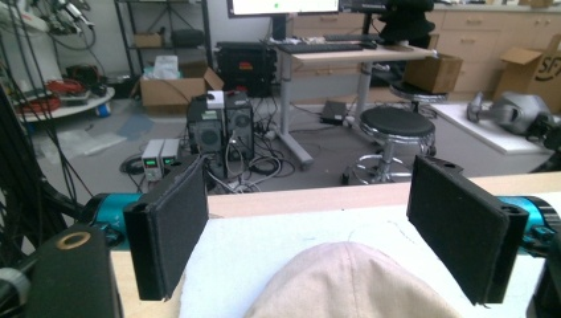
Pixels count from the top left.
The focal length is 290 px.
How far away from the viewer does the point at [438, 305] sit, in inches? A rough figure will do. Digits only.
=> 8
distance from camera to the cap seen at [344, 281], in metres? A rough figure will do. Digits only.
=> 0.23
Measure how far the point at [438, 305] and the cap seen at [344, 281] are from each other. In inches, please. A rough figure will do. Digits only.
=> 3
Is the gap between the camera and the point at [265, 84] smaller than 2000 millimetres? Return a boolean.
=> False
